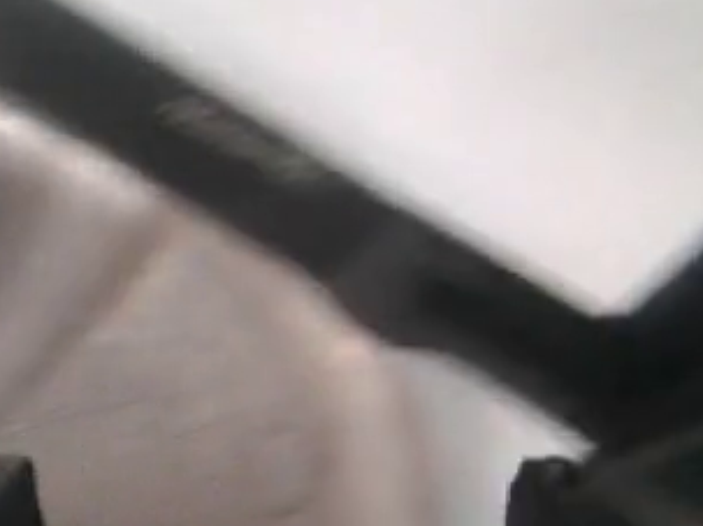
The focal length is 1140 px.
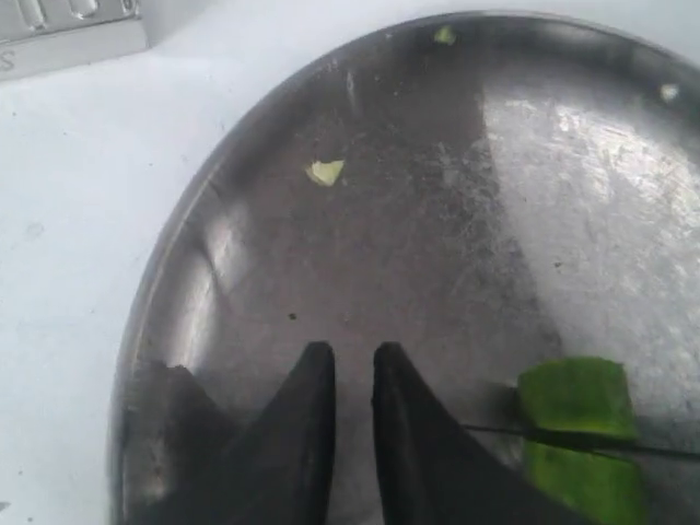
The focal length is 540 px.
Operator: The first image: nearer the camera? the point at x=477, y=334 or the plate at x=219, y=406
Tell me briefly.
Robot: It's the point at x=477, y=334.
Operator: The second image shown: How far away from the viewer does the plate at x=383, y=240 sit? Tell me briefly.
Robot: 167 mm.
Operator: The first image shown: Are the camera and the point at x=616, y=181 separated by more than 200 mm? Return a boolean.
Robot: True
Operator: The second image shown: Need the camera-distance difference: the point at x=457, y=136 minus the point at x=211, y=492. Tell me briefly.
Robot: The point at x=457, y=136 is farther by 119 mm.
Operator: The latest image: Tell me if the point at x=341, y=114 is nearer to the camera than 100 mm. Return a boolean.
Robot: False
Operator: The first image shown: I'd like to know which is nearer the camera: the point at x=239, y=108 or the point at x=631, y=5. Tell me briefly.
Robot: The point at x=239, y=108 is closer.
